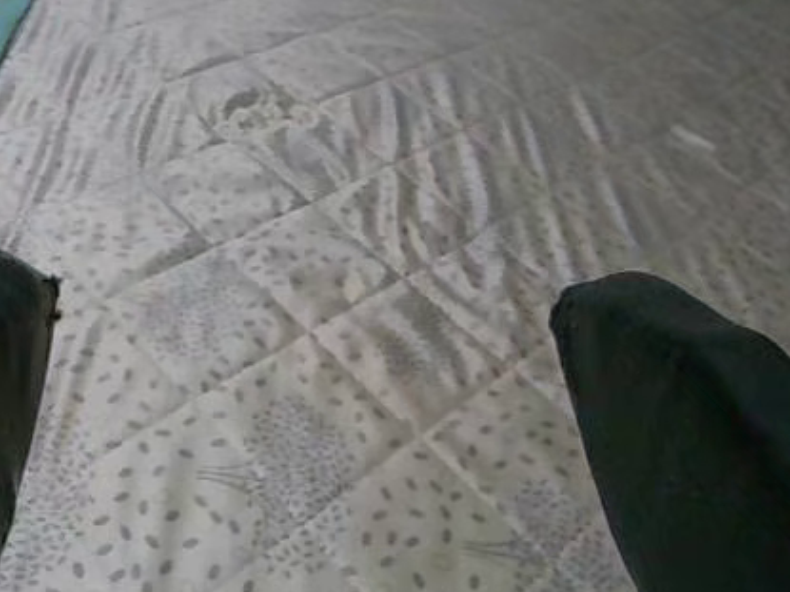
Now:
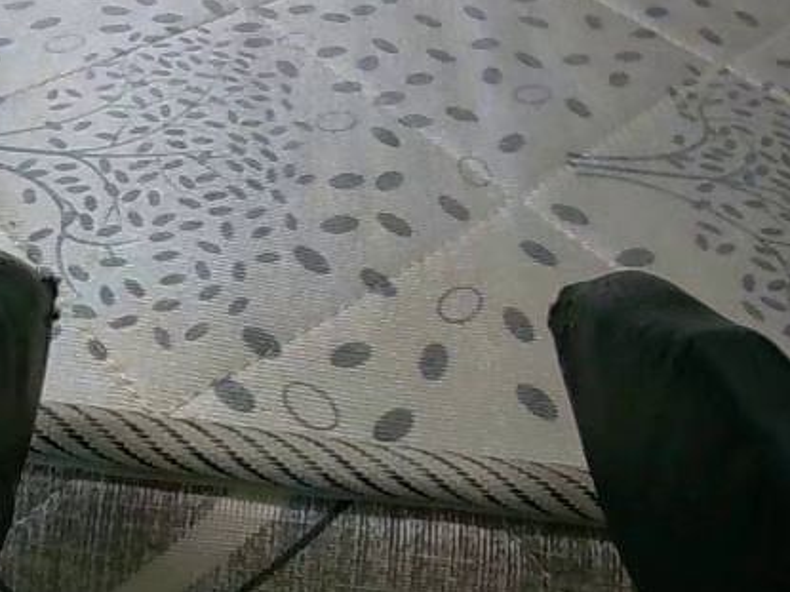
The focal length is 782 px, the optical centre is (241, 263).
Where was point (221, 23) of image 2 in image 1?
out of view
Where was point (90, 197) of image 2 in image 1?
out of view
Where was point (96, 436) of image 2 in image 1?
out of view
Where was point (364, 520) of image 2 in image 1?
out of view
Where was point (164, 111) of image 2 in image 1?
out of view
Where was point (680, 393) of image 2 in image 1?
on the gripper
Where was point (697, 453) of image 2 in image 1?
on the gripper
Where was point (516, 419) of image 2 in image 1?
out of view
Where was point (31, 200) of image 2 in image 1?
out of view
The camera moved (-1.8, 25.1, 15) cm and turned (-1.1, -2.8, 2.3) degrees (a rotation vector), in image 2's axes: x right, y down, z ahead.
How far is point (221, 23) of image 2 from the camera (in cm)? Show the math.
In image 1: out of view, so can't triangulate
Depth ≈ 22.4 cm
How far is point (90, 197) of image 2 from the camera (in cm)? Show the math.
In image 1: out of view, so can't triangulate
Depth ≈ 17.0 cm
